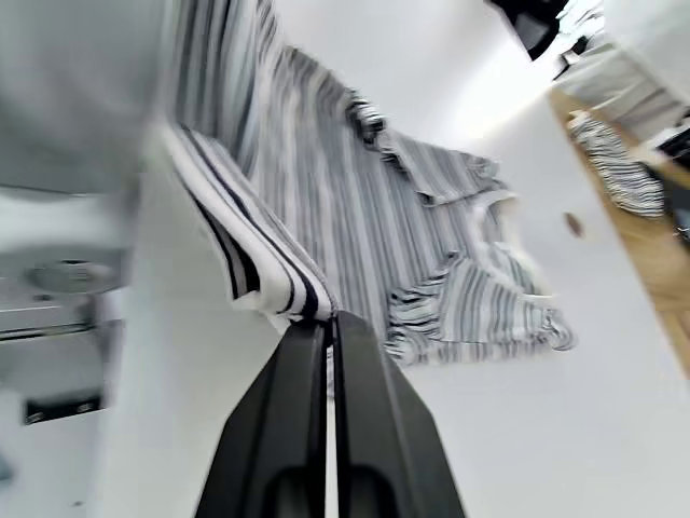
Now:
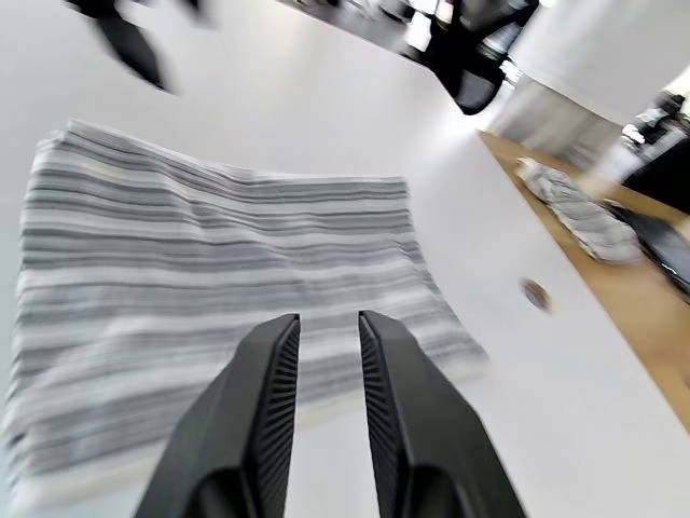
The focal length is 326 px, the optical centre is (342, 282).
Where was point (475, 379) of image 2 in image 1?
[531, 263]
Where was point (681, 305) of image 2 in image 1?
[688, 257]
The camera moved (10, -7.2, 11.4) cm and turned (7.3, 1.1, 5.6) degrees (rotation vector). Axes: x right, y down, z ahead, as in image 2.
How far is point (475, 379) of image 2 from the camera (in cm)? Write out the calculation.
Same point in image 1: (531, 263)
Lens distortion: small
With the camera's turn undone = (531, 263) rotated by (-7.3, -1.1, -5.6) degrees = (522, 287)
Shift in y = 287 - 379 = -92 px
Pixels from centre = 287 - 282 = 5 px
Depth = (focal length * move down - pixels from centre * move ahead) / shift = (326 * (-7.2) - 5 * 11.4) / (-92) = (-2347.2 - 57) / (-92) = -2404.2 / (-92) = 26.1 cm
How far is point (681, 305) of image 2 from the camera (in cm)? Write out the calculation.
Same point in image 1: (688, 257)
Lens distortion: small
With the camera's turn undone = (688, 257) rotated by (-7.3, -1.1, -5.6) degrees = (670, 266)
Shift in y = 266 - 305 = -39 px
Pixels from centre = 266 - 282 = -16 px
Depth = (focal length * move down - pixels from centre * move ahead) / shift = (326 * (-7.2) - (-16) * 11.4) / (-39) = (-2347.2 - (-182.4)) / (-39) = -2164.8 / (-39) = 55.5 cm
